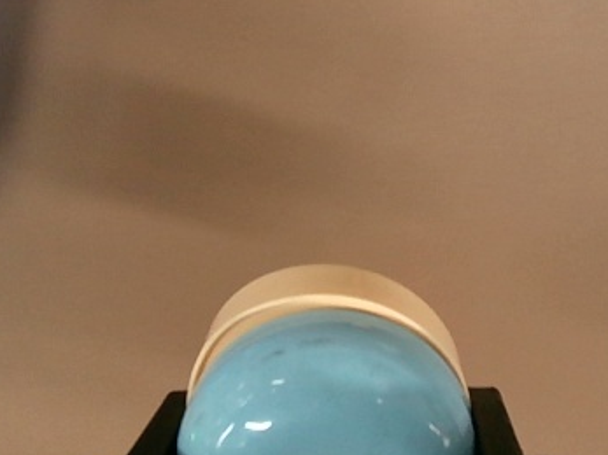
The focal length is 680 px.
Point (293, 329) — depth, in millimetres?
131mm
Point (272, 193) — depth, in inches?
14.1in
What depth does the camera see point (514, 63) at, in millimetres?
316mm
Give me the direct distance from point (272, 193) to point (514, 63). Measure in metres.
0.140m
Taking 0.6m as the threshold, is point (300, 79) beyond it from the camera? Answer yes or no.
no
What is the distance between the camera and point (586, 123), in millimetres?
325mm
